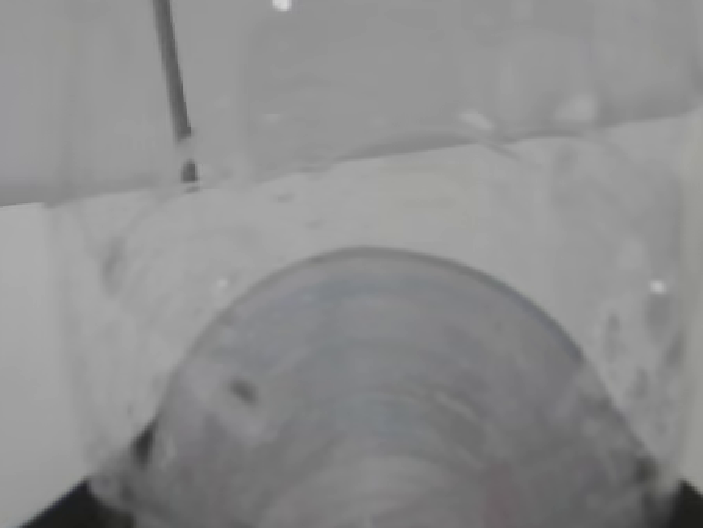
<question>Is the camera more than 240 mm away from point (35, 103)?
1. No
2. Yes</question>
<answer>2</answer>
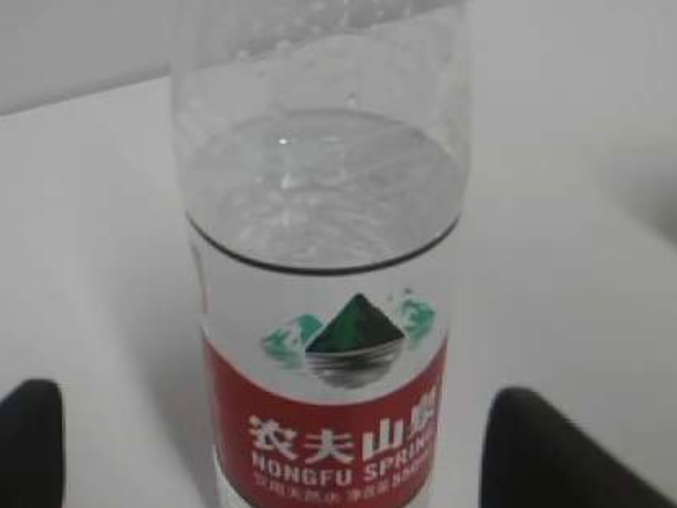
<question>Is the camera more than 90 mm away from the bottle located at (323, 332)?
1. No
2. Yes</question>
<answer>2</answer>
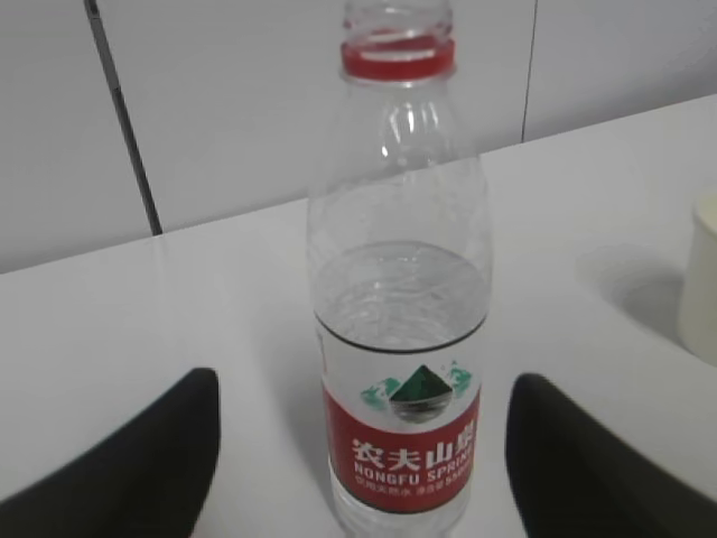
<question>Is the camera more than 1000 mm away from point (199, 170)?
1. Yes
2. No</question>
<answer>2</answer>
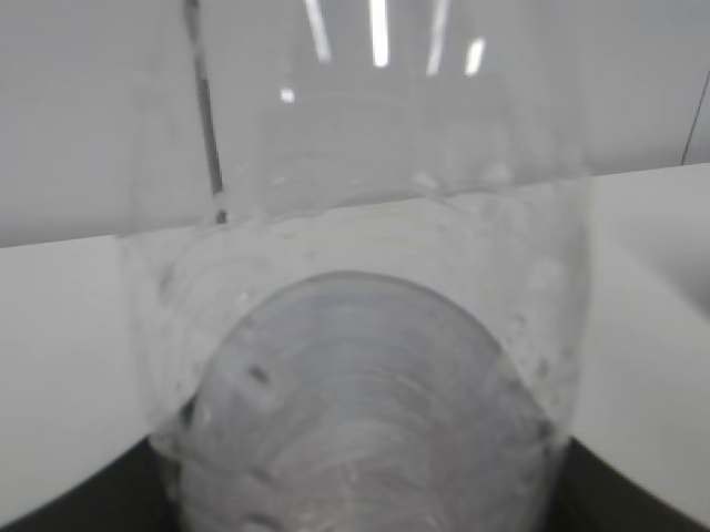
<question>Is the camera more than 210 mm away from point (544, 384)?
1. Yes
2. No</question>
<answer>1</answer>
